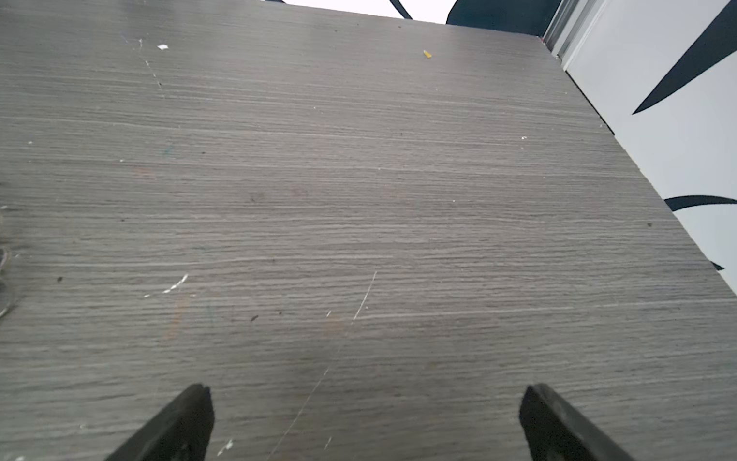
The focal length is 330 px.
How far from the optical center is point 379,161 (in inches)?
9.08

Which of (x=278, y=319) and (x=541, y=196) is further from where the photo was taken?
(x=541, y=196)

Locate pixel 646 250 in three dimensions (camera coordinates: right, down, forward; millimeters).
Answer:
(189, 12, 221)

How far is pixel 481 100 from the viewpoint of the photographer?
0.298 metres

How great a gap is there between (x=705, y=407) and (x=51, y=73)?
0.445 meters

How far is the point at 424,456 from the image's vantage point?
0.445 feet

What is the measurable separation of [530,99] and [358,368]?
11.32 inches

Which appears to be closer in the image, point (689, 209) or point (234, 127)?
point (234, 127)

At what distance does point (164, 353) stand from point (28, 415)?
46 mm

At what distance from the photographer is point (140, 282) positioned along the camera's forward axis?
15.8cm

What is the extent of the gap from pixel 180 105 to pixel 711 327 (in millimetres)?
367

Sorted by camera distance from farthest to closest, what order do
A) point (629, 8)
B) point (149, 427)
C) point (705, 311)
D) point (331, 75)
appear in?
point (629, 8), point (331, 75), point (705, 311), point (149, 427)

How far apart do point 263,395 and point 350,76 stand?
9.68 inches

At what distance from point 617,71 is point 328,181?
379 mm

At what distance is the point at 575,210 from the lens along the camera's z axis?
23.3 centimetres

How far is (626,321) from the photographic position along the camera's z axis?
0.187m

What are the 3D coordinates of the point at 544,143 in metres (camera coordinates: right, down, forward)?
(0.150, -0.070, 0.274)

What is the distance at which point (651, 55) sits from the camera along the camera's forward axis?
1.082 ft

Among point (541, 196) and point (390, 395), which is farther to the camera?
point (541, 196)

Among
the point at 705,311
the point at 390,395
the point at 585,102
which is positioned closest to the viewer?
the point at 390,395

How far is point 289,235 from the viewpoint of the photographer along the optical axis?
185 millimetres

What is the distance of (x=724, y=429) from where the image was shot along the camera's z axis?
0.526 ft

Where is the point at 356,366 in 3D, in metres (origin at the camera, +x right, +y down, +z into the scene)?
(-0.006, 0.058, 0.151)
